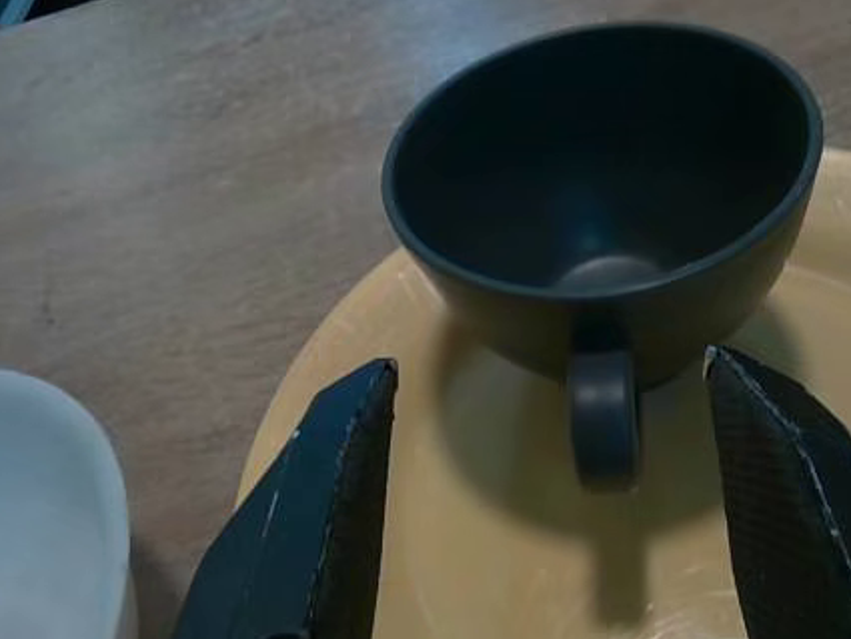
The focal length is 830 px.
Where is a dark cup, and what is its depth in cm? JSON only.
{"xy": [603, 191], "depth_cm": 24.5}
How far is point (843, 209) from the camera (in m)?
0.238
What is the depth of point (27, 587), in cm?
21.7
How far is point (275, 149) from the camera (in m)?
0.363
